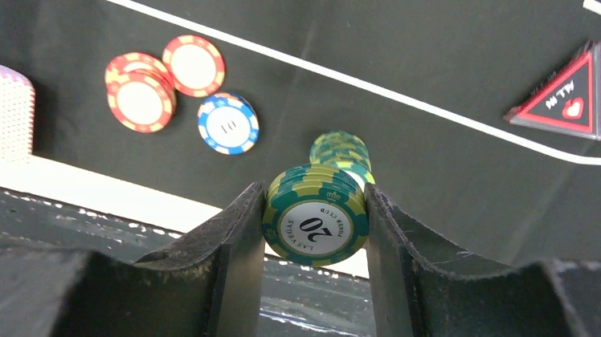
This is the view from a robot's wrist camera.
Does the blue chip at pixel x=226, y=116 measure less than 0.02 m from side to side?
=> No
The dark red-marked triangle at pixel x=562, y=106 from the blue chip at pixel x=226, y=116, distance?
=> 0.229 m
Could you estimate how far the blue chip at pixel x=226, y=116 is from the camera?
=> 0.232 m
